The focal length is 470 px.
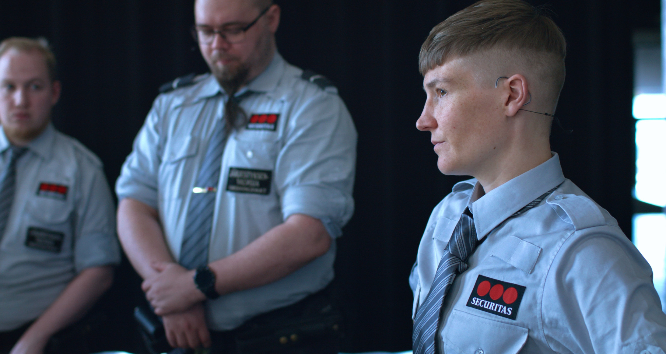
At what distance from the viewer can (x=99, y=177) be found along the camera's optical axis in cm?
191

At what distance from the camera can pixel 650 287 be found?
0.70 m

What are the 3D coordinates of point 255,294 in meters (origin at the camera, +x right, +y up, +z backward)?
(-0.24, -0.36, -1.42)

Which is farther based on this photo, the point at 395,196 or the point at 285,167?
the point at 395,196

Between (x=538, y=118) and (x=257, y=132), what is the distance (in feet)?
3.02

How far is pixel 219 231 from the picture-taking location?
148cm

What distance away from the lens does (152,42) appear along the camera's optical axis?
2232mm

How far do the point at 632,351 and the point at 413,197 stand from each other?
166cm

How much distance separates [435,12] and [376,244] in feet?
3.79

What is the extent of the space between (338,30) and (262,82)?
0.77 m

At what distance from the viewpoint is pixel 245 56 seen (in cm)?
152

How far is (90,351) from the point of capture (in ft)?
7.35

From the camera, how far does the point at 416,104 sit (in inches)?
88.7

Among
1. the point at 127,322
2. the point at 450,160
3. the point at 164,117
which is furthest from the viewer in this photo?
the point at 127,322

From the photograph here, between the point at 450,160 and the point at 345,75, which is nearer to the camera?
the point at 450,160

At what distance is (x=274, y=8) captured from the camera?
1583 mm

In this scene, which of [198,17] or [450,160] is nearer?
[450,160]

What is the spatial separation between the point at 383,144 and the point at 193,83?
96 centimetres

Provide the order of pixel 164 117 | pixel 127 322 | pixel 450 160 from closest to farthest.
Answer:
pixel 450 160 → pixel 164 117 → pixel 127 322

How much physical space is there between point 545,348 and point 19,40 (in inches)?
83.7

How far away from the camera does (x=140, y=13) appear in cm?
221

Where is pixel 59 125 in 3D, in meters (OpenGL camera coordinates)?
(-1.34, 0.25, -2.25)

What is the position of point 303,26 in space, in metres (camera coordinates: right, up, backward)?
(-0.14, 0.72, -2.22)
